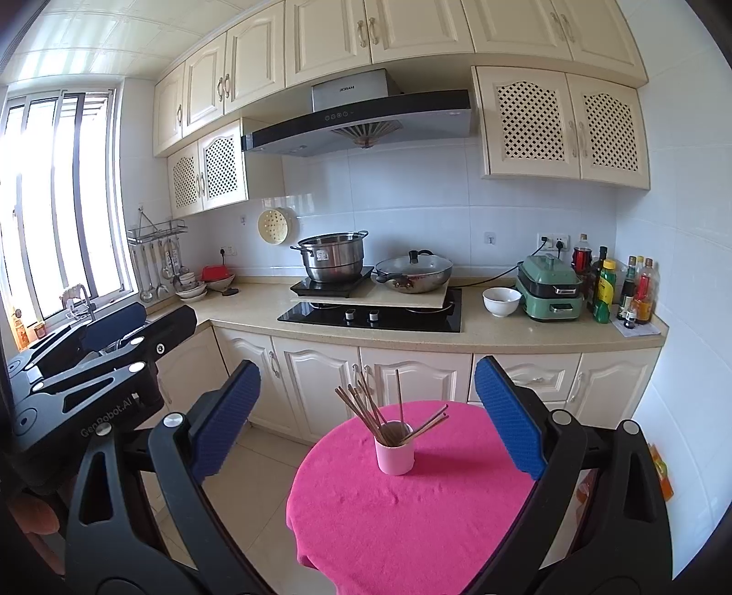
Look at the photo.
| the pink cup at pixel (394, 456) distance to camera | 48.6 cm |
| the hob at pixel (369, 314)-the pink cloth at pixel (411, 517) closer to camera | the pink cloth |
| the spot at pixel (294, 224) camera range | 159.4 cm |
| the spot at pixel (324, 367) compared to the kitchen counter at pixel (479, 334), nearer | the kitchen counter at pixel (479, 334) |
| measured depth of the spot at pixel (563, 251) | 114.3 cm |
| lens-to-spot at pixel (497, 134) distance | 84.3 cm |
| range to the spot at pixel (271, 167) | 141.1 cm |
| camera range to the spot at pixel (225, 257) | 186.0 cm |
